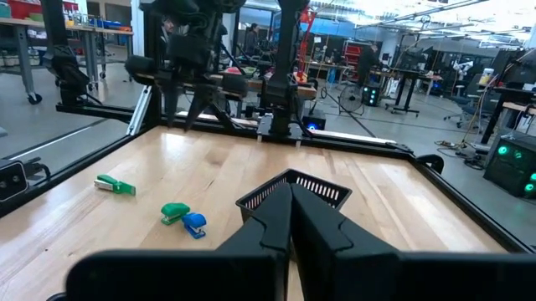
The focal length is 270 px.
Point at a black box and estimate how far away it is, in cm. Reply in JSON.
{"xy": [511, 170], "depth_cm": 258.4}
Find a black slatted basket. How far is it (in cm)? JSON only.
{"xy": [332, 192], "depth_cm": 42.8}
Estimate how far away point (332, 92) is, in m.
4.515
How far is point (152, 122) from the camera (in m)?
0.755
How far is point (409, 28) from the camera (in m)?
4.372
